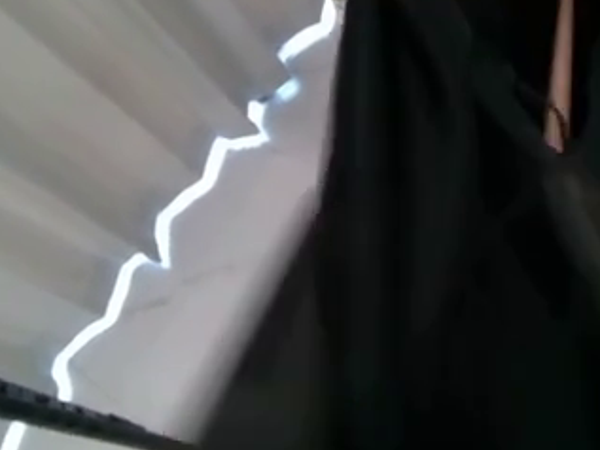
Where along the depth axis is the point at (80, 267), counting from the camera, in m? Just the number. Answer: 1.576
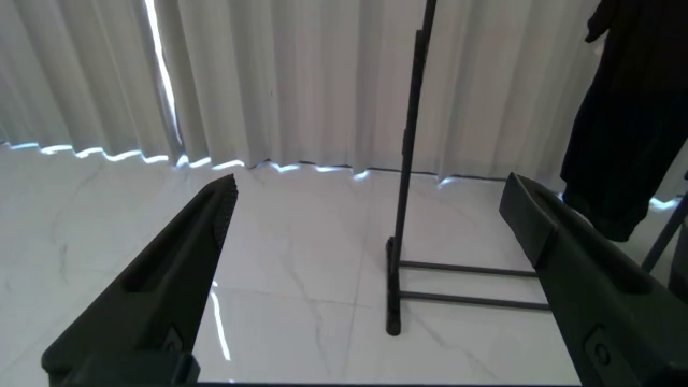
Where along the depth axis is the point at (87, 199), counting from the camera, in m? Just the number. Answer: 1.486
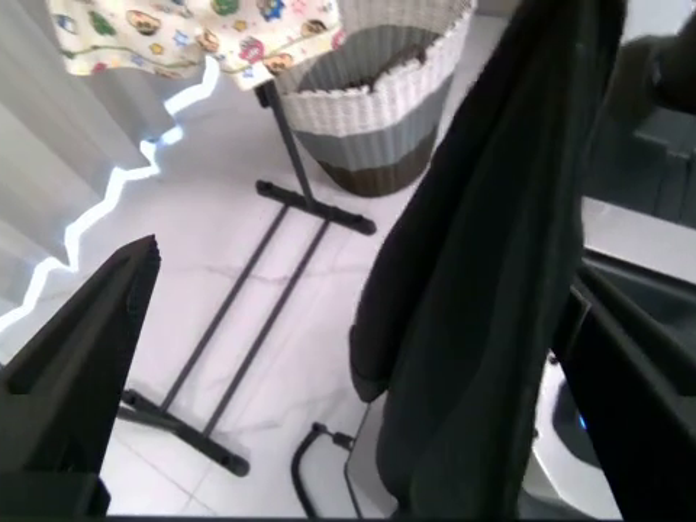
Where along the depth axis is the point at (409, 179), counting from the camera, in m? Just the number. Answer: 1.393
